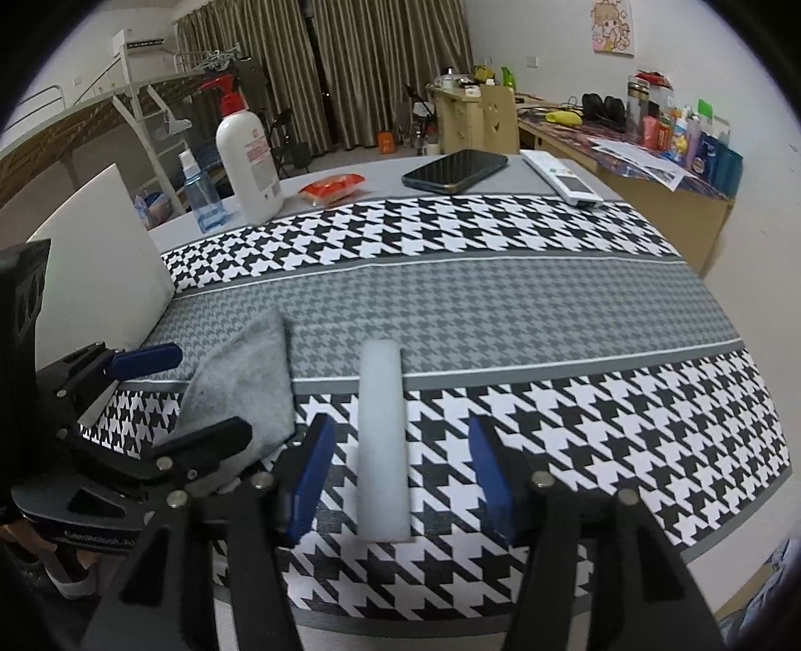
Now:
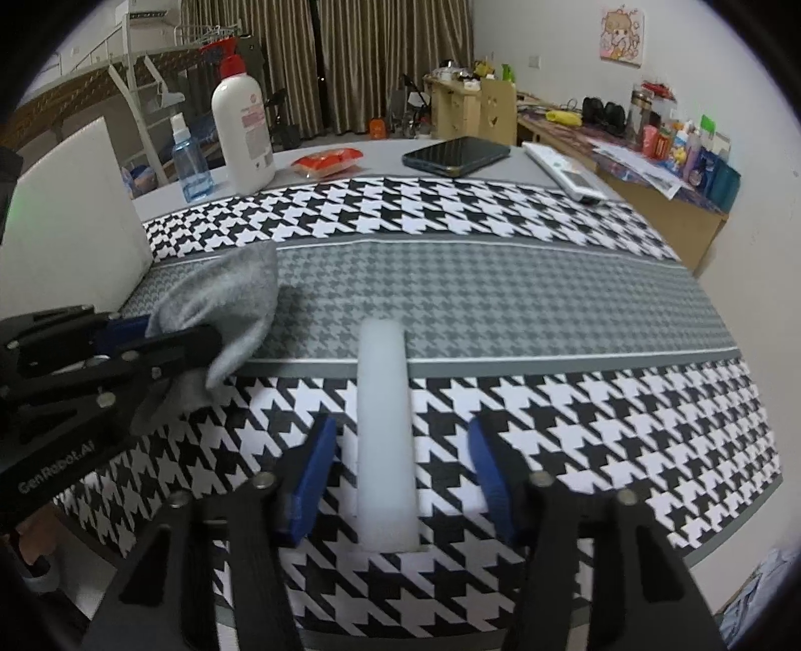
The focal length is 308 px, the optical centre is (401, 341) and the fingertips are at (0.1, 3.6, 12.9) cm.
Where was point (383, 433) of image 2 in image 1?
[380, 440]
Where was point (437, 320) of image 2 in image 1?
[432, 337]
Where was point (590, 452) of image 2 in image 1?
[574, 453]
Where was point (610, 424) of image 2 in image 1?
[596, 426]
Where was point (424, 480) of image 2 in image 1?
[416, 480]
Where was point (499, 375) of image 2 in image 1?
[487, 384]
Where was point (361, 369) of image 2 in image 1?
[361, 385]
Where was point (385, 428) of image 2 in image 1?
[380, 436]
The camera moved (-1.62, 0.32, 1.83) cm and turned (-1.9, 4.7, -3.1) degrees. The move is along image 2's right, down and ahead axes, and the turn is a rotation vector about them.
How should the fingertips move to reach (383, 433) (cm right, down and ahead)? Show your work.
In image 1: (380, 440)
Lens distortion: small
Corrected for the turn = (380, 440) rotated by (1.9, -4.7, 3.1) degrees = (350, 428)
Parallax in x = 350 - 383 = -33 px
Pixels from centre = 350 - 401 = -51 px
Depth = (focal length * move right - pixels from centre * move ahead) / parallax = (308 * (-1.62) - (-51) * 1.83) / (-33) = (-498.96 - (-93.33)) / (-33) = -405.63 / (-33) = 12.3 cm
Right of the camera = (x - centre x) * depth / focal length = (383 - 401) * 12.3 / 308 = -0.7 cm
Down from the camera = (y - centre y) * depth / focal length = (433 - 341) * 12.3 / 308 = 3.7 cm
From the fingertips = (right, down, depth) - fingertips = (-0.7, 3.7, 12.3) - (0.1, 3.6, 12.9) = (-0.8, 0.1, -0.6) cm
Between the fingers? yes
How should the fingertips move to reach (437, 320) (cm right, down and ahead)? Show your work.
In image 1: (432, 337)
Lens distortion: small
Corrected for the turn = (432, 337) rotated by (1.9, -4.7, 3.1) degrees = (407, 328)
Parallax in x = 407 - 437 = -30 px
Pixels from centre = 407 - 401 = 6 px
Depth = (focal length * move right - pixels from centre * move ahead) / parallax = (308 * (-1.62) - 6 * 1.83) / (-30) = (-498.96 - 10.98) / (-30) = -509.94 / (-30) = 17.0 cm
Right of the camera = (x - centre x) * depth / focal length = (437 - 401) * 17.0 / 308 = 2.0 cm
Down from the camera = (y - centre y) * depth / focal length = (320 - 341) * 17.0 / 308 = -1.2 cm
From the fingertips = (right, down, depth) - fingertips = (2.0, -1.2, 17.0) - (0.1, 3.6, 12.9) = (1.9, -4.8, 4.1) cm
Between the fingers? no
